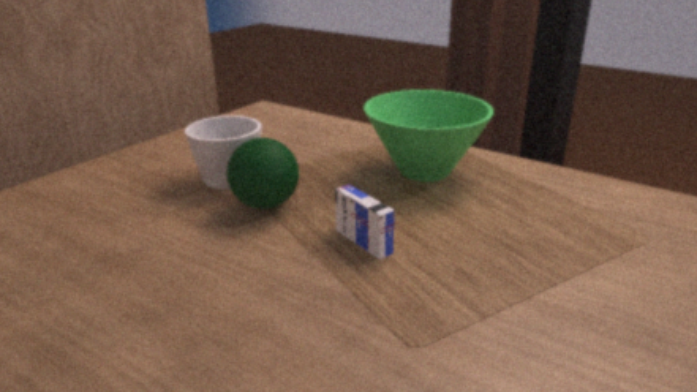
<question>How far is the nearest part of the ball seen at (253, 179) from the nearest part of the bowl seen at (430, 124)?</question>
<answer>3.6 inches</answer>
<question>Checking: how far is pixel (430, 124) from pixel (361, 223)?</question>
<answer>9.1 inches</answer>
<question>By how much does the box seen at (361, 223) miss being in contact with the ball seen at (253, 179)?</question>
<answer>2.2 inches</answer>
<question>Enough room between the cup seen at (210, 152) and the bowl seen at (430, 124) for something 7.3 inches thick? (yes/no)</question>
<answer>No</answer>
